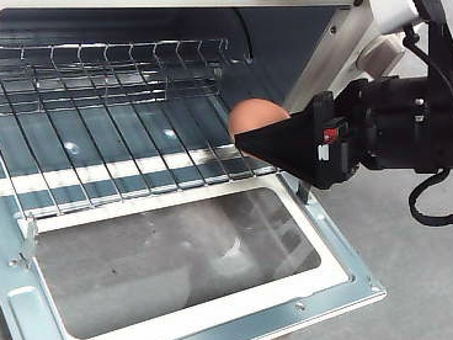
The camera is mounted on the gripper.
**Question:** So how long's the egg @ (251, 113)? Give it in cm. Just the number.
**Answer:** 4.1

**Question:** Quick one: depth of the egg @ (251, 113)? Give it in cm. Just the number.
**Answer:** 43.8

